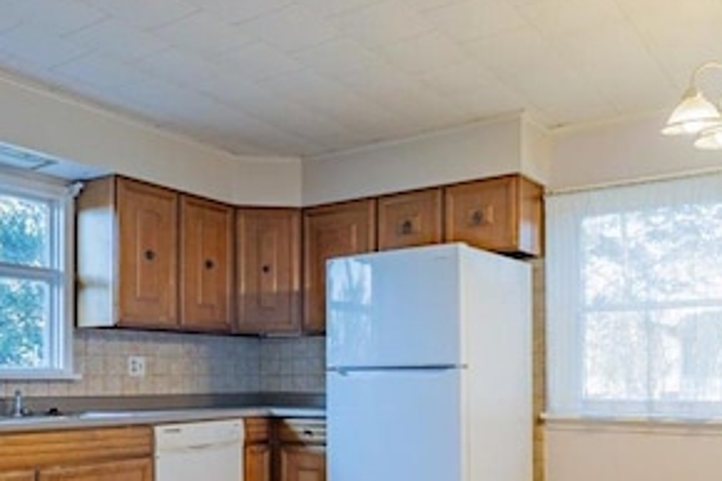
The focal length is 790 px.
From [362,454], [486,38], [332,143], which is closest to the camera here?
[486,38]

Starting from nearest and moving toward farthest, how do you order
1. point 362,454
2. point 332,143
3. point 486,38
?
point 486,38, point 362,454, point 332,143

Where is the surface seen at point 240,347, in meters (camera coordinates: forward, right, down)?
(4.94, -0.76, 0.68)

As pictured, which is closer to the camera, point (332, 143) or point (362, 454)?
point (362, 454)

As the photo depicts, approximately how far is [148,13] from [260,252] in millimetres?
1913

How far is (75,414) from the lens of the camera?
3704 millimetres

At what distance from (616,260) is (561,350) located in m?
0.52

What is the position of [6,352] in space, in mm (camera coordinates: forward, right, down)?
(3706, -1676, 536)

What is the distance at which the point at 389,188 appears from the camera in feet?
14.4

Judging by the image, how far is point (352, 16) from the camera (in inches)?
118

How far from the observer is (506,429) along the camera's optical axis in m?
3.76

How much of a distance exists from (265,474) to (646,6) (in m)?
2.91

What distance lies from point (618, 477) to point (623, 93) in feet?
5.93

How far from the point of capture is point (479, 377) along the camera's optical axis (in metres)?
3.57

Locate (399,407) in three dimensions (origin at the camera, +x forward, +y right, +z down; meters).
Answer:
(3.62, 0.18, 0.78)

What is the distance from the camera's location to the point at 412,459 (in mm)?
3543

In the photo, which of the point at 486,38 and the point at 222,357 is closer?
the point at 486,38

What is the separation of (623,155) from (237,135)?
6.50 ft

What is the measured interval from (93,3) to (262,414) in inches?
89.4

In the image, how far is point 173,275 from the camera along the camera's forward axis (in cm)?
421

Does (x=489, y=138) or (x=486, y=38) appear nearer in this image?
(x=486, y=38)

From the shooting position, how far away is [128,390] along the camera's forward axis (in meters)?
4.20

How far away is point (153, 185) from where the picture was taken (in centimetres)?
417
